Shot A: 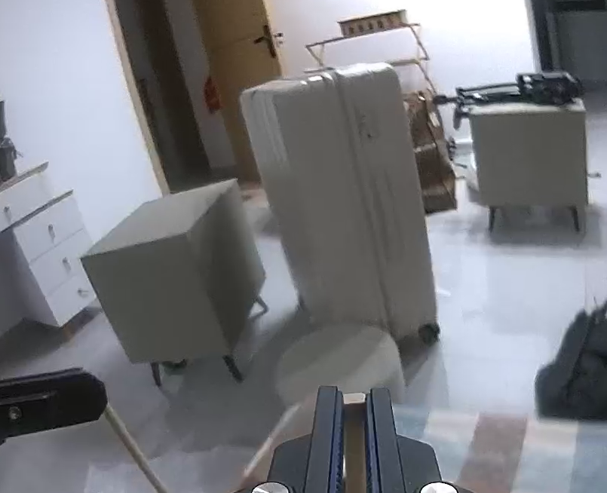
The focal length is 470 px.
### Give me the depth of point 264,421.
1.097 meters

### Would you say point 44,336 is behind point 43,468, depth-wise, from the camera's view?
Yes

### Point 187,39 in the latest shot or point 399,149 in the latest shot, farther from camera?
Point 187,39 in the latest shot

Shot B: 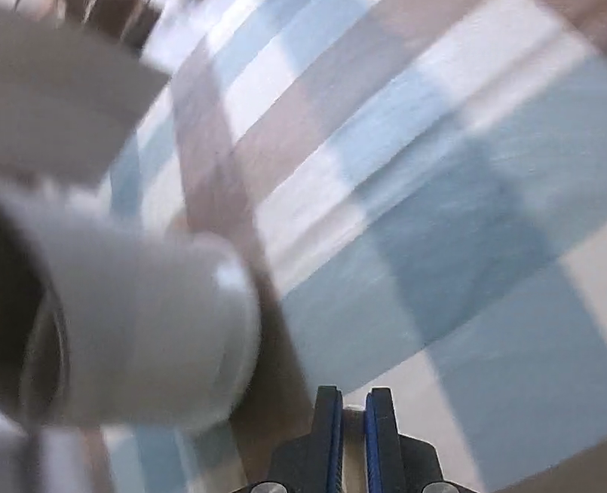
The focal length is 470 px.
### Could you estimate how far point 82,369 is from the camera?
0.173 meters

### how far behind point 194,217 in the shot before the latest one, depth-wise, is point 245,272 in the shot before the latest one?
0.206 meters

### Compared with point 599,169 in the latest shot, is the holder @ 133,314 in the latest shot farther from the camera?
Yes

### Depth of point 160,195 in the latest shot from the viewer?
0.379 meters

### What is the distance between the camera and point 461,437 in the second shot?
0.154 meters

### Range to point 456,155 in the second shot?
0.186 meters

